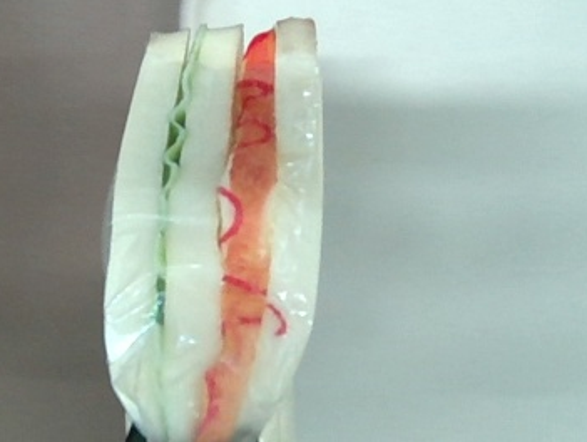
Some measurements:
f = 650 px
Looking at the spot at (265, 267) and the spot at (465, 350), what sits nearer the lens is the spot at (265, 267).
The depth at the sandwich at (214, 267) is 13 centimeters.
Relative to the camera, the spot at (459, 278) is deeper than the spot at (255, 10) by 4 centimeters.
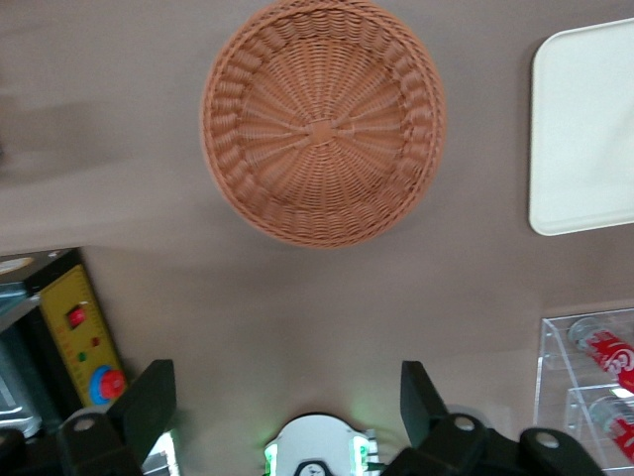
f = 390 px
The depth at the tray at (584, 130) is 51 centimeters.
